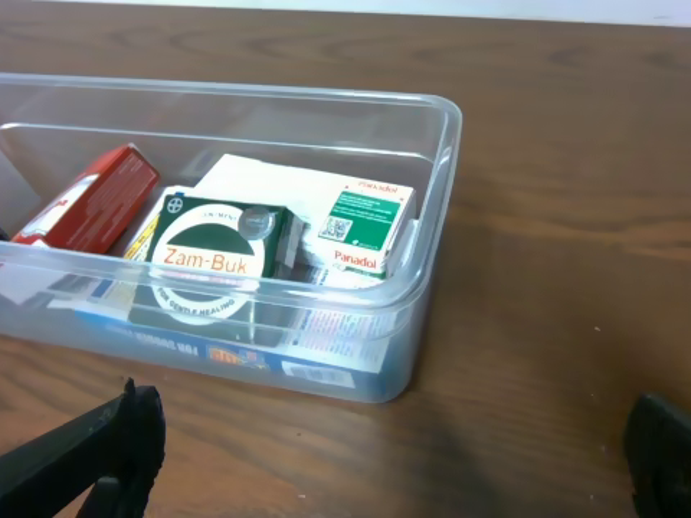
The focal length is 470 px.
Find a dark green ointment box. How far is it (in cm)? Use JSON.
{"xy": [232, 238], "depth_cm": 21.1}
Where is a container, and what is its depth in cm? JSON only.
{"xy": [28, 127], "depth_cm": 30.3}
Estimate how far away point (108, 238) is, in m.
0.27
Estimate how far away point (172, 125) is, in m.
0.28
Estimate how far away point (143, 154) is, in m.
0.30
